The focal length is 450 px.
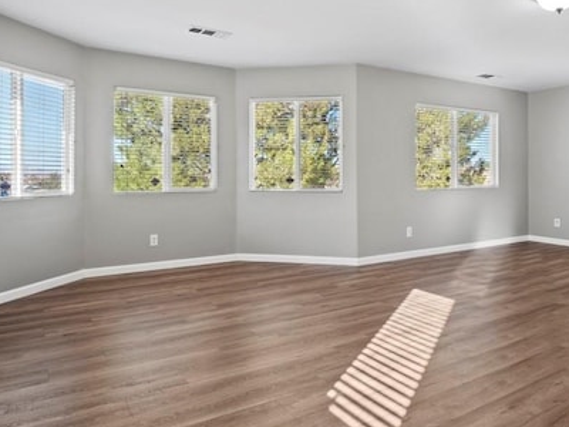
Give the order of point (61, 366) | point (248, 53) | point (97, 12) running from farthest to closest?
point (248, 53) > point (97, 12) > point (61, 366)

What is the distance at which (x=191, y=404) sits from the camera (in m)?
2.36

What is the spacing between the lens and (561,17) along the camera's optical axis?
3855 millimetres

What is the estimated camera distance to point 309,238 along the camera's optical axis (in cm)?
593

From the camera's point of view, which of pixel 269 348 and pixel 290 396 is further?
pixel 269 348

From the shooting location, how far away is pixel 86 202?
5203 mm

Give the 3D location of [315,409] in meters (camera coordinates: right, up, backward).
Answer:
(0.16, -0.96, -2.27)

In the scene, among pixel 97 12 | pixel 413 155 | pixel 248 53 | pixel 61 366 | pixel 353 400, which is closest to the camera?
pixel 353 400

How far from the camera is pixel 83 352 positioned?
3.10 m

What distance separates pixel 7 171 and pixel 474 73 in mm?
5731

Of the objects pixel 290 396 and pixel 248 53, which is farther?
pixel 248 53

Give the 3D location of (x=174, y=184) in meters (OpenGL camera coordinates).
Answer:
(-1.35, 0.37, -5.69)

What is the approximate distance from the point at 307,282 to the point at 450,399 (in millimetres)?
2656

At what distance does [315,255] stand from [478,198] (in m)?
2.95

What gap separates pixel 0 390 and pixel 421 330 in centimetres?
264

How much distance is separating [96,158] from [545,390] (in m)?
4.78

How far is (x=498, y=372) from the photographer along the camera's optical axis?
8.52 feet

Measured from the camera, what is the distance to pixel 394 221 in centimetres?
609

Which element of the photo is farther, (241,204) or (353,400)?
(241,204)

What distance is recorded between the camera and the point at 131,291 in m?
4.67

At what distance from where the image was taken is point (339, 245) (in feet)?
19.1

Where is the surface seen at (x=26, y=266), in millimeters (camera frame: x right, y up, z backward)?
(-2451, -497, -4520)

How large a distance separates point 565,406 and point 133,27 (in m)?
4.55
